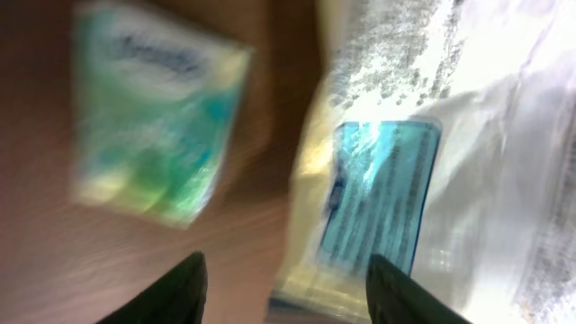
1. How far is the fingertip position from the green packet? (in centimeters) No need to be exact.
8cm
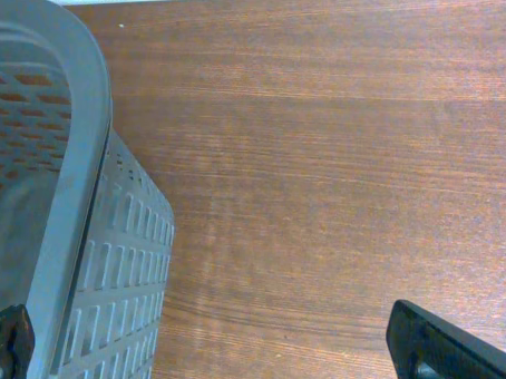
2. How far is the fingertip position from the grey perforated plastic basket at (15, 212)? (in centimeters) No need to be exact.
42cm
